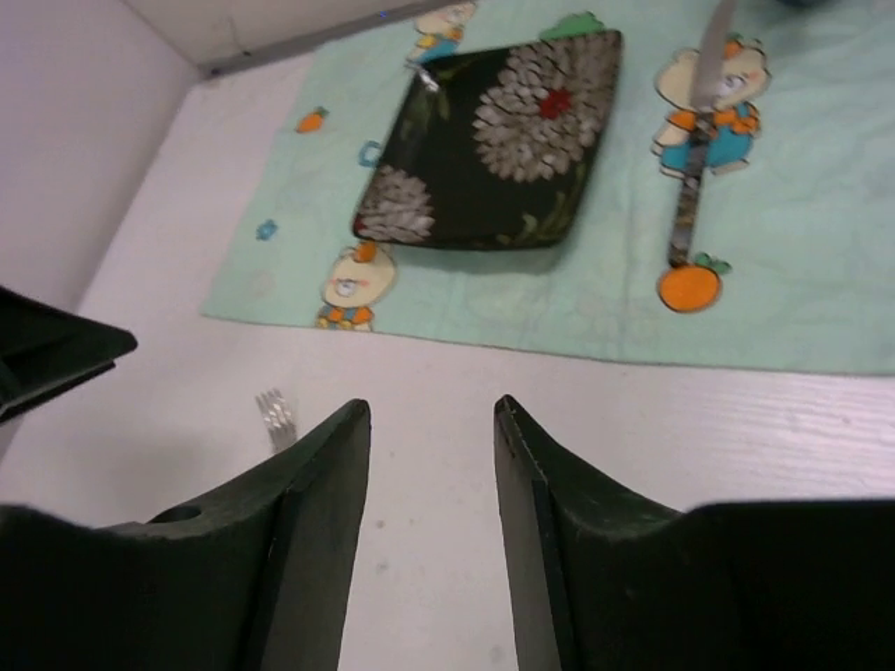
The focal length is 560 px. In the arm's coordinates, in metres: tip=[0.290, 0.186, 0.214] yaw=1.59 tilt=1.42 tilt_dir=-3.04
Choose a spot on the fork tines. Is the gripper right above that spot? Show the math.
Fork tines: at (276, 411)
Where the gripper would land: (610, 531)
Gap right in the picture ≈ -0.252 m
Gap up in the picture ≈ 0.116 m
Picture right, in the arm's axes = (cos(yaw), sin(yaw)) = (cos(1.59), sin(1.59)) = (-0.019, 1.000)
Picture up, in the arm's axes = (-sin(yaw), cos(yaw)) = (-1.000, -0.019)
Move = gap right × picture right + gap up × picture up = -0.252 × (-0.019, 1.000) + 0.116 × (-1.000, -0.019) = (-0.111, -0.254) m
New position = tip + move = (0.290, 0.186) + (-0.111, -0.254) = (0.179, -0.068) m
Length of the move = √((-0.111)² + (-0.254)²) = 0.277 m
Lined up (within 0.02 m)? 0.277 ≥ 0.02, so no
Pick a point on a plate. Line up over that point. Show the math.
Plate: at (490, 140)
Where the gripper would land: (610, 531)
Gap right in the picture ≈ -0.045 m
Gap up in the picture ≈ 0.303 m
Picture right, in the arm's axes = (cos(yaw), sin(yaw)) = (cos(1.59), sin(1.59)) = (-0.019, 1.000)
Picture up, in the arm's axes = (-sin(yaw), cos(yaw)) = (-1.000, -0.019)
Move = gap right × picture right + gap up × picture up = -0.045 × (-0.019, 1.000) + 0.303 × (-1.000, -0.019) = (-0.302, -0.051) m
New position = tip + move = (0.290, 0.186) + (-0.302, -0.051) = (-0.012, 0.135) m
Length of the move = √((-0.302)² + (-0.051)²) = 0.306 m
Lined up before the move (within 0.02 m)? 0.306 ≥ 0.02, so no
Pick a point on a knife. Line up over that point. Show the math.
Knife: at (692, 183)
Where the gripper would land: (610, 531)
Gap right in the picture ≈ 0.087 m
Gap up in the picture ≈ 0.200 m
Picture right, in the arm's axes = (cos(yaw), sin(yaw)) = (cos(1.59), sin(1.59)) = (-0.019, 1.000)
Picture up, in the arm's axes = (-sin(yaw), cos(yaw)) = (-1.000, -0.019)
Move = gap right × picture right + gap up × picture up = 0.087 × (-0.019, 1.000) + 0.200 × (-1.000, -0.019) = (-0.202, 0.083) m
New position = tip + move = (0.290, 0.186) + (-0.202, 0.083) = (0.088, 0.269) m
Length of the move = √((-0.202)² + 0.083²) = 0.218 m
Lined up before the move (within 0.02 m)? 0.218 ≥ 0.02, so no
